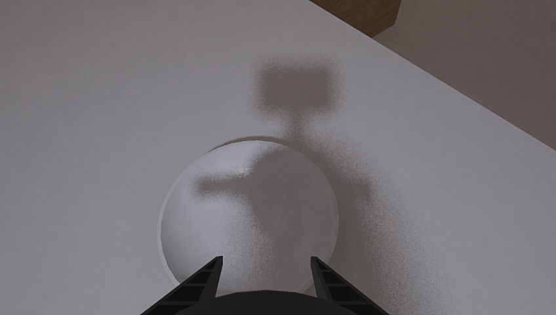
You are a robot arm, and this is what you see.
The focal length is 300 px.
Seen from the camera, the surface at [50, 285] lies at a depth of 25.9 cm.
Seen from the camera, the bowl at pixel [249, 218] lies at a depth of 27.6 cm.
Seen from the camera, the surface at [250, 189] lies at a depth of 29.2 cm.
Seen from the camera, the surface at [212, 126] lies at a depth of 34.4 cm.
